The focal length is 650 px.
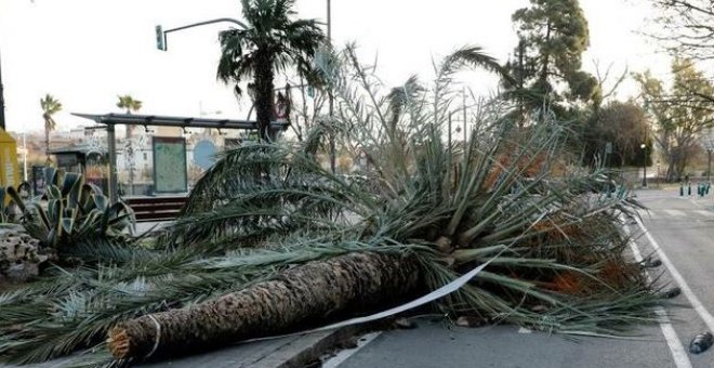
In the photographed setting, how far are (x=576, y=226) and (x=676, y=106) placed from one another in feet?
60.3

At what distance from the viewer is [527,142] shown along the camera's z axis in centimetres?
729

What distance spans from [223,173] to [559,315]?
4750 mm

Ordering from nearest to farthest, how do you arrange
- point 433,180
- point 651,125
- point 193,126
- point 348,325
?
point 348,325 < point 433,180 < point 193,126 < point 651,125

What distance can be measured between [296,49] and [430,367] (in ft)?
45.0

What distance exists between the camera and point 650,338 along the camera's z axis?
5570 millimetres

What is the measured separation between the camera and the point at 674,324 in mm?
6066

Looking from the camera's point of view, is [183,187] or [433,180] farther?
[183,187]

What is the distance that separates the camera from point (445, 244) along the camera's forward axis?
21.7ft

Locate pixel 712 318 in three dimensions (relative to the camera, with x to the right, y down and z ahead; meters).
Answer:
(3.44, 1.30, 6.32)

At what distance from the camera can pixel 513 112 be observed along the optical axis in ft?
26.1

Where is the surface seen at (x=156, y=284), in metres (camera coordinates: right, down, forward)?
(-1.71, 0.85, 5.56)

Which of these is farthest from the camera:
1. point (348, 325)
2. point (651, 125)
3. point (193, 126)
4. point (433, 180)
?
point (651, 125)

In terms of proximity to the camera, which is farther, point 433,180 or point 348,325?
point 433,180

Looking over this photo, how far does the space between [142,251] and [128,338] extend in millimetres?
3899

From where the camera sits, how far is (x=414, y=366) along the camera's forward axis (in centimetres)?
491

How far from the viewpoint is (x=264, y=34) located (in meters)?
17.0

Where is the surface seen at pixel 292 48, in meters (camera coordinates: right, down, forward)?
(-1.73, -3.64, 17.53)

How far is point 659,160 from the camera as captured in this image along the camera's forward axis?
79000 mm

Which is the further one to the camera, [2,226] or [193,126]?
[193,126]

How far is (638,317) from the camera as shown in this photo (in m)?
6.01

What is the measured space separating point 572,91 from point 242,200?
35.1 metres

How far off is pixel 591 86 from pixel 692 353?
37.9m
